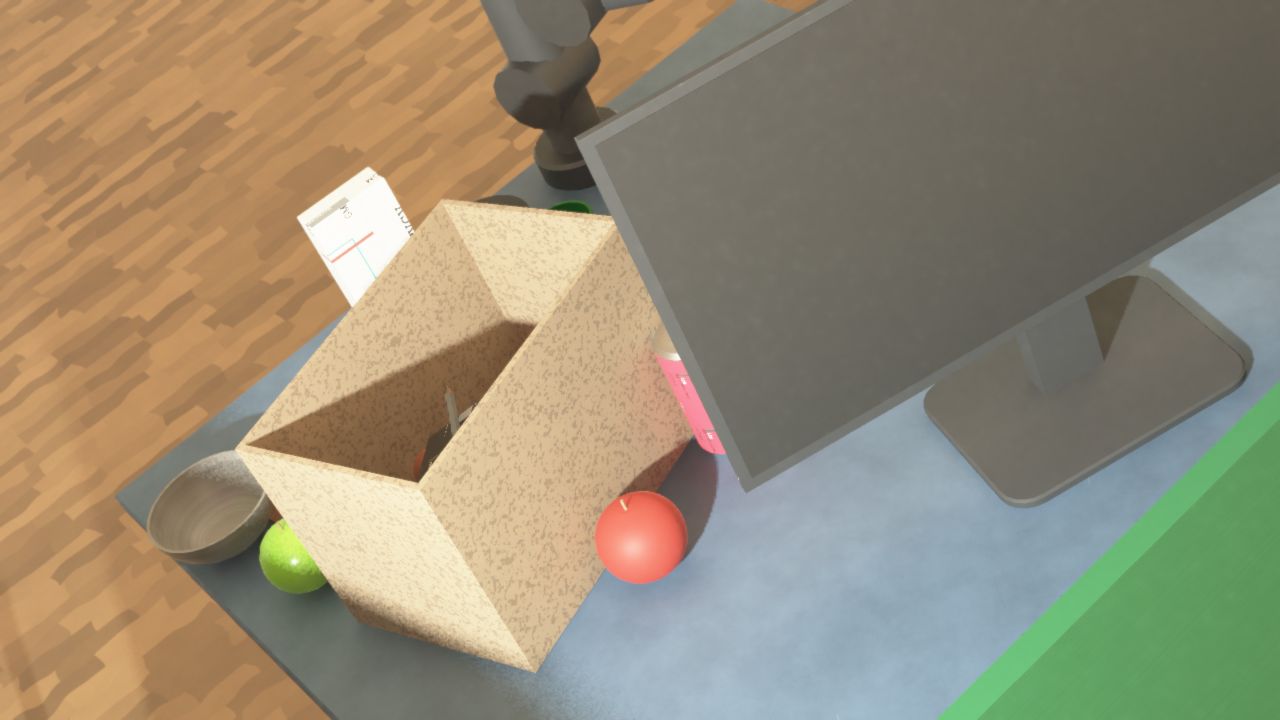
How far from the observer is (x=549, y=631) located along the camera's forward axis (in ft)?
5.168

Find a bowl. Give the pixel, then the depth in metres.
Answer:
(209, 511), 1.856 metres

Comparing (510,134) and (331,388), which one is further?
(510,134)

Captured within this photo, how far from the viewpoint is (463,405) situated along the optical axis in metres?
1.752

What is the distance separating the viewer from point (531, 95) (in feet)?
6.473

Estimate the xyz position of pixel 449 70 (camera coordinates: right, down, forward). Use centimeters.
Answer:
(-39.8, -60.5, 410.3)

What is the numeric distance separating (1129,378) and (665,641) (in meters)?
0.422

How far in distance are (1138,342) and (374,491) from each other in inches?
24.40

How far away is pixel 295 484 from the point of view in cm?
153.9

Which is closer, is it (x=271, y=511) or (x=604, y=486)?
(x=604, y=486)

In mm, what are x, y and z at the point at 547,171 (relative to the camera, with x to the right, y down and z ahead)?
(-96, -196, 2039)

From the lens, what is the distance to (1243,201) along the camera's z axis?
1.528 metres

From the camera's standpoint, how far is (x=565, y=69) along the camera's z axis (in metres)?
1.969

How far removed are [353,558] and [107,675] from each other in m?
1.665

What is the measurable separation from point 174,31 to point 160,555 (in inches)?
73.09

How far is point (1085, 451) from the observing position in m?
1.516

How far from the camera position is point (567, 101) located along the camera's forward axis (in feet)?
6.483

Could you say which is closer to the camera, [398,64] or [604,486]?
[604,486]
